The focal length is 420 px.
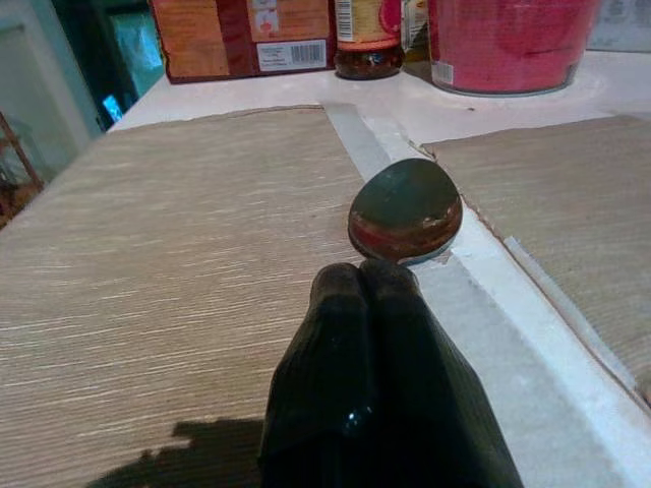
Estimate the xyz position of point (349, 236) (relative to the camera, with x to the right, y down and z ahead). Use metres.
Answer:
(0.008, -0.002, 0.157)

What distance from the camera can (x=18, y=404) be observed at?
0.356ft

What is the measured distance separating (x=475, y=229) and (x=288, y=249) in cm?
7.0

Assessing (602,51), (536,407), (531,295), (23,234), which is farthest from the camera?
(602,51)

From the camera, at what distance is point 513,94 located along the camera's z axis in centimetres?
27.7

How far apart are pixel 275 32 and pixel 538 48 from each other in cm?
21.8

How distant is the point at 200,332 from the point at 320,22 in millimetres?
325

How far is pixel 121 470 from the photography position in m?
0.091

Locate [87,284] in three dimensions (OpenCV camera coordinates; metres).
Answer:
(-0.087, 0.016, 0.148)

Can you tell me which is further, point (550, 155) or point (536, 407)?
point (550, 155)

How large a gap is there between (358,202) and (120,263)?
9.4 centimetres

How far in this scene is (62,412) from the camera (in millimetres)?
105

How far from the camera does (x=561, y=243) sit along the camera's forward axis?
5.57 inches

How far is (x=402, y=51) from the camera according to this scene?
348 millimetres

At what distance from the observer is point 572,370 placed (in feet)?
0.332

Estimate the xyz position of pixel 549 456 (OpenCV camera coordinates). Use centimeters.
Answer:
(4.6, 4.5, 8.5)

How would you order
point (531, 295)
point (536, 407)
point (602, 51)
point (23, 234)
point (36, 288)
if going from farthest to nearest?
1. point (602, 51)
2. point (23, 234)
3. point (36, 288)
4. point (531, 295)
5. point (536, 407)

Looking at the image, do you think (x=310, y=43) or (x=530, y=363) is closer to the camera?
(x=530, y=363)

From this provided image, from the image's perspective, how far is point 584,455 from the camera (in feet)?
0.278

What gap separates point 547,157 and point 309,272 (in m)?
0.134

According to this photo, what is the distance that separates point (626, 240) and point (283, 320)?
0.388 ft

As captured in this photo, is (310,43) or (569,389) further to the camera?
(310,43)

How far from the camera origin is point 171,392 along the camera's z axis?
107 millimetres
